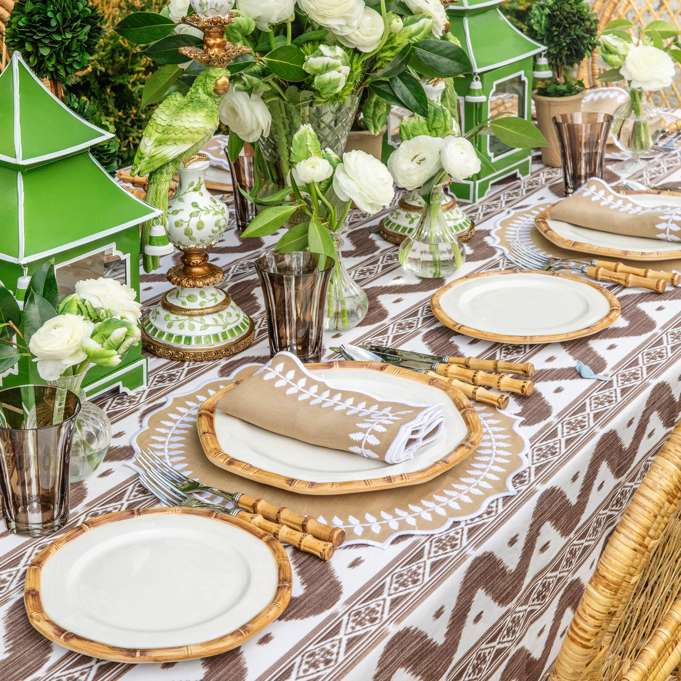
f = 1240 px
Operator: In the actual world, the green parrot figurine near column 177, row 141 is how far from the folded tan napkin near column 329, row 413 (centimeters)? Reply in plain English.
Robot: Straight-line distance, the green parrot figurine near column 177, row 141 to the folded tan napkin near column 329, row 413: 36.6 centimeters.
Operator: what depth is the white ceramic plate near column 159, row 580 at
In centimeters, please. Answer in a sentence.
Robot: From where the picture was taken, the white ceramic plate near column 159, row 580 is about 107.3 centimeters away.
Operator: What's your best estimate of how long the bamboo rim dinner plate near column 339, row 463 is (centimeters)? Answer in a sentence.
Robot: The true length of the bamboo rim dinner plate near column 339, row 463, not its pixel size, is 27.2 centimeters.
Operator: What's your best estimate of how long the white ceramic plate near column 159, row 580 is (centimeters)? Answer in a sentence.
Robot: In real life, the white ceramic plate near column 159, row 580 is about 22.3 centimeters long.
Operator: Now determine: the scalloped tan placemat near column 362, row 506 or the green parrot figurine, which is farther from the camera? Answer in a sentence.
Robot: Depth comparison of the scalloped tan placemat near column 362, row 506 and the green parrot figurine: the farther is the green parrot figurine.
